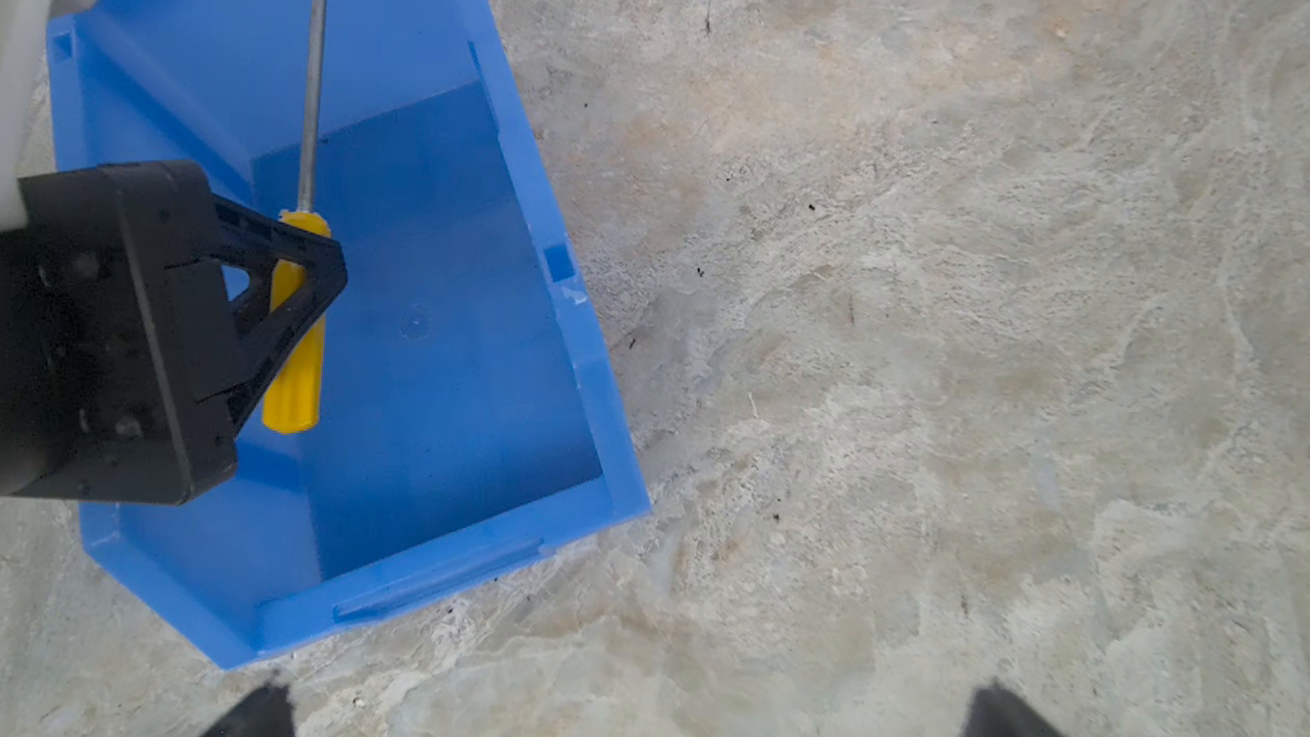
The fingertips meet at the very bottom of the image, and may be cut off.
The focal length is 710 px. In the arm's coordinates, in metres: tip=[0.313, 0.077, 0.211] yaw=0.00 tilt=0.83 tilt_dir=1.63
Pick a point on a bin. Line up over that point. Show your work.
Bin: pixel (439, 347)
Going straight down, the gripper lands at: (659, 647)
Error right in the image ~ -0.097 m
Error up in the image ~ 0.118 m
Image right, in the arm's axes = (cos(yaw), sin(yaw)) = (cos(0.00), sin(0.00)) = (1.000, 0.000)
Image up, in the arm's axes = (-sin(yaw), cos(yaw)) = (0.000, 1.000)
Move = error right * image right + error up * image up = -0.097 * (1.000, 0.000) + 0.118 * (0.000, 1.000) = (-0.097, 0.118) m
New position = tip + move = (0.313, 0.077) + (-0.097, 0.118) = (0.216, 0.195) m
Distance to move = sqrt((-0.097)**2 + 0.118**2) = 0.153 m
Already lined up (within 0.02 m)? 0.153 >= 0.02, so no
